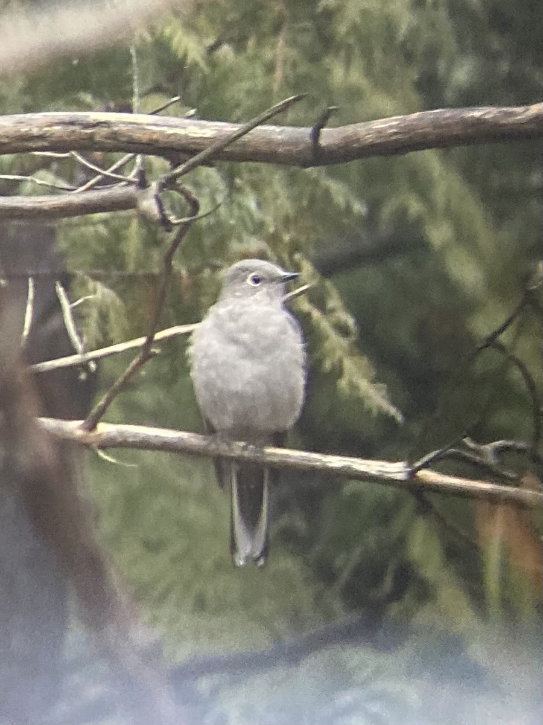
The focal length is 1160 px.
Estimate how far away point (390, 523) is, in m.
0.75
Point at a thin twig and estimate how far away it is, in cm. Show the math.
Pixel: (131, 344)
Edge pixels: (32, 370), (310, 287)
Apparent size = √((310 - 32)² + (370 - 287)²) = 290 px
True size ≈ 18.5 cm
Distance from the camera = focal length · true size / apparent size = 1160 · 18.5 / 290 = 74.0 cm
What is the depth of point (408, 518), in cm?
74.7
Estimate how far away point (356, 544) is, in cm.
74.6
